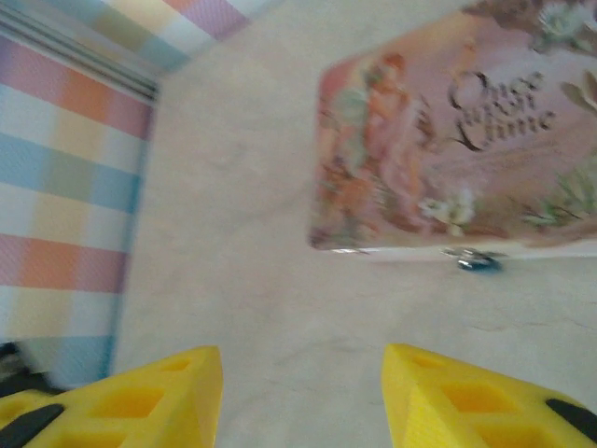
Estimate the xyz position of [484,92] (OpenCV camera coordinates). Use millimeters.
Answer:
(129, -90, 246)

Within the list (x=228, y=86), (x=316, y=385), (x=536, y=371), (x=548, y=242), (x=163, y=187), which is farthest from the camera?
(x=163, y=187)

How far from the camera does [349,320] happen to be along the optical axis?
37.5cm

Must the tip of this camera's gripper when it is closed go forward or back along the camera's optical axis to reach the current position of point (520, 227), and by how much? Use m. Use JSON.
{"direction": "forward", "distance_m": 0.123}

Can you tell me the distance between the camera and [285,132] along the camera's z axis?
499 mm

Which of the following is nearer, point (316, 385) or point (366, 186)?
point (366, 186)

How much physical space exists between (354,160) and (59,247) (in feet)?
2.102

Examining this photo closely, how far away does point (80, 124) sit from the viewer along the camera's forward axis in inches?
29.22

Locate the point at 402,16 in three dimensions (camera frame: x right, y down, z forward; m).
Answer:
(0.122, -0.236, 0.410)

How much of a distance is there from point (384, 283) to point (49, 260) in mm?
636

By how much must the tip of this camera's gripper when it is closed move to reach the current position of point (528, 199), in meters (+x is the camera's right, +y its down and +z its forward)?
(0.138, -0.051, 0.124)

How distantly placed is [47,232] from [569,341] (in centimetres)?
78.6

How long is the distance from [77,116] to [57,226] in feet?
0.749

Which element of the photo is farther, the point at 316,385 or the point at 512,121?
the point at 316,385

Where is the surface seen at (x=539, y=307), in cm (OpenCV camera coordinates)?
(18.4, 6.1, 27.2)

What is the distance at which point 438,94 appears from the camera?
26.8cm

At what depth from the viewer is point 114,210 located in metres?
0.780

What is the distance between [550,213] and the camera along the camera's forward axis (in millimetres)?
207

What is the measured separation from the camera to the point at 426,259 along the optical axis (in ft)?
1.046

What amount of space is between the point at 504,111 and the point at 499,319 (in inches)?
6.27

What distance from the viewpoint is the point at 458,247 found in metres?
0.238

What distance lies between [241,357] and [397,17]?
44.9 centimetres

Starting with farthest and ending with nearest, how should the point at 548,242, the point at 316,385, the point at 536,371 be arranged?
the point at 316,385, the point at 536,371, the point at 548,242

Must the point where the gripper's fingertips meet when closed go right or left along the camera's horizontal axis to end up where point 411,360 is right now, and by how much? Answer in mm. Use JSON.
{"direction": "right", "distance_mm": 24}

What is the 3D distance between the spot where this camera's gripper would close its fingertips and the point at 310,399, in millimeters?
330

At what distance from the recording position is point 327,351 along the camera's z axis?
0.385 m

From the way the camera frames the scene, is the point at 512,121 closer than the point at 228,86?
Yes
